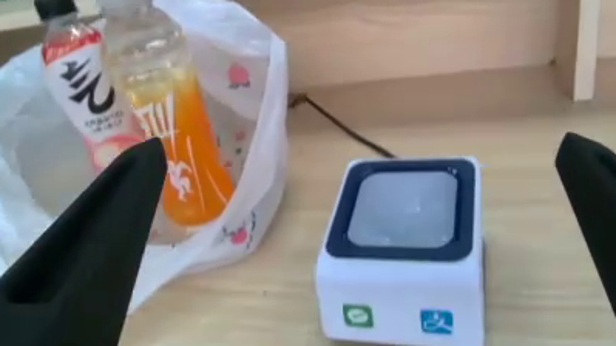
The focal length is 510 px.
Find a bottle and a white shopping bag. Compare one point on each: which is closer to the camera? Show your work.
Bottle: pixel (150, 71), depth ≈ 34.2 cm
White shopping bag: pixel (16, 142), depth ≈ 45.4 cm
Depths: 34.2 < 45.4
Closer to the camera: bottle
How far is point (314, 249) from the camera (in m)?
0.378
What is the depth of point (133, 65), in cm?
34.1
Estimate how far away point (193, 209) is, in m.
0.399
